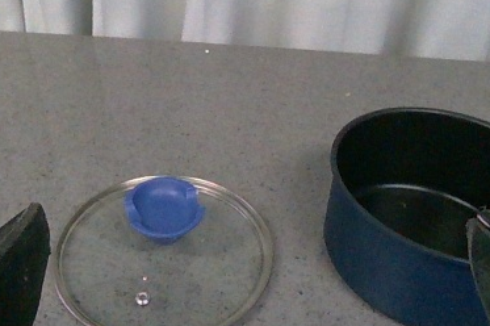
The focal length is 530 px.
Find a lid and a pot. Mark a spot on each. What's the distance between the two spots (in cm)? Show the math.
Lid: pixel (141, 291), depth ≈ 37.9 cm
Pot: pixel (414, 170), depth ≈ 46.5 cm
Offset across the image ≈ 24.5 cm
Depth offset = 46.5 − 37.9 = 8.6 cm
Straight-line distance = √(offset across the image² + depth offset²) = √(24.5² + 8.6²) = 26.0 cm
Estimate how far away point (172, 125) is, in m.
0.565
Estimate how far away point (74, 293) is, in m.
0.375
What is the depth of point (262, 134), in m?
0.553
